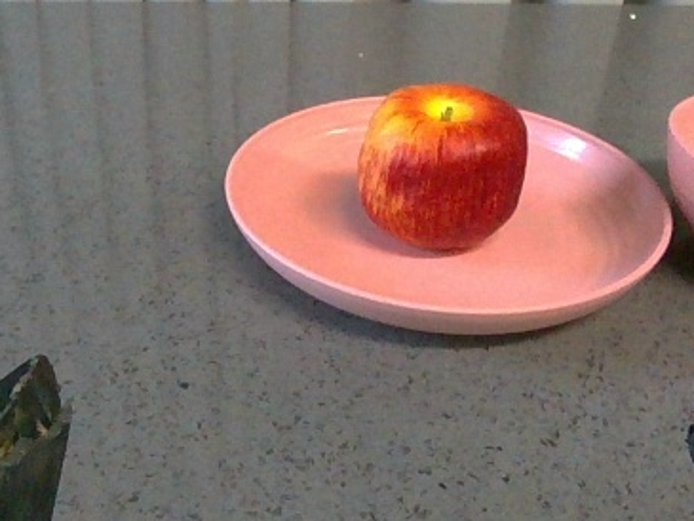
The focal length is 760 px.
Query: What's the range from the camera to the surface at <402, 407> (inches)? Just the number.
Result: 10.4
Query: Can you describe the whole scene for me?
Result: A red and yellow apple sits on a shallow pink plate on a speckled gray surface. Part of another pink dish shows at the right edge. Dark, worn-looking gripper tips poke in near the lower corners.
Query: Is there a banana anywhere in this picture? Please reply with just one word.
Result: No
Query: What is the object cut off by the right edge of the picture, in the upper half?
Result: It is part of a pink dish that looks like a bowl.
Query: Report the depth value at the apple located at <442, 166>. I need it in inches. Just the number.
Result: 11.6
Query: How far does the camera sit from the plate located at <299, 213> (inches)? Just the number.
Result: 13.9
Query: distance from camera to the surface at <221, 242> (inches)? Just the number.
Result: 13.6
